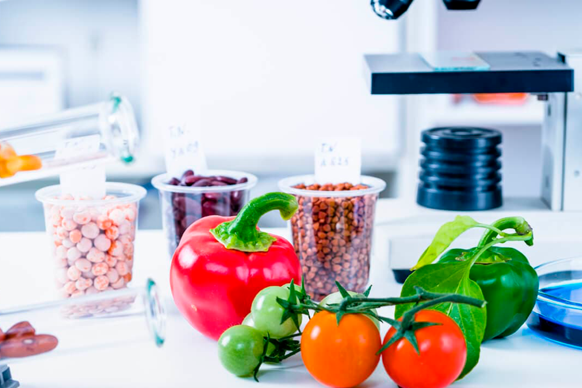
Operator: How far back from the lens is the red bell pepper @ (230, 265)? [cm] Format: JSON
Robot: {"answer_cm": 81.0}
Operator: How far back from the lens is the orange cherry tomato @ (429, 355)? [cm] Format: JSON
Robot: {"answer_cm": 73.1}
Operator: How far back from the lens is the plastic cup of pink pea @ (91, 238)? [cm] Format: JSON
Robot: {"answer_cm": 84.6}
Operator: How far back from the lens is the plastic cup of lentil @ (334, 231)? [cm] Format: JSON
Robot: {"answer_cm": 86.5}
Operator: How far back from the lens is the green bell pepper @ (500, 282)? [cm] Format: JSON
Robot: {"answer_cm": 78.9}
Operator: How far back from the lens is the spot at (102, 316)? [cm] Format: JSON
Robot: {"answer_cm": 72.8}
